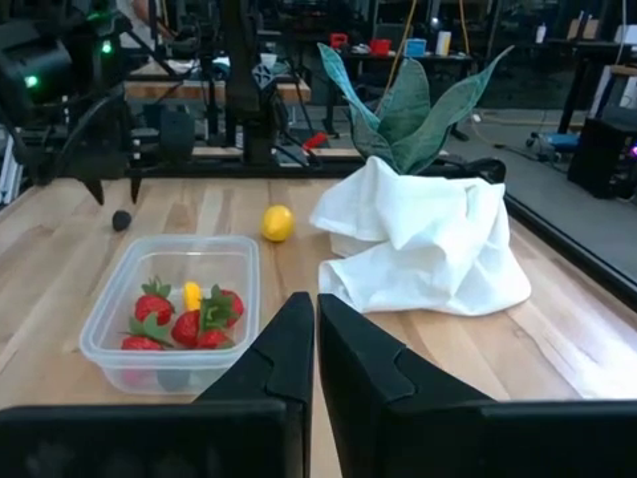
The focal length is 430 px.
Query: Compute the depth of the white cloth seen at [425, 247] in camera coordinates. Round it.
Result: 15 inches
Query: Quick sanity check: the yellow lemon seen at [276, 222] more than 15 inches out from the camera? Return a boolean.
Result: true
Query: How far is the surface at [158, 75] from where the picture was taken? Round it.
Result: 69 inches
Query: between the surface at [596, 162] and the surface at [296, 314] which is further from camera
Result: the surface at [596, 162]
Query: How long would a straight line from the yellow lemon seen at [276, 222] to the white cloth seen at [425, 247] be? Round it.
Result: 7 inches
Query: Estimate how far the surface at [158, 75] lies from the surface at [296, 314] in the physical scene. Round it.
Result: 75 inches
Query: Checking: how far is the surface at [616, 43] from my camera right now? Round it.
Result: 133 inches
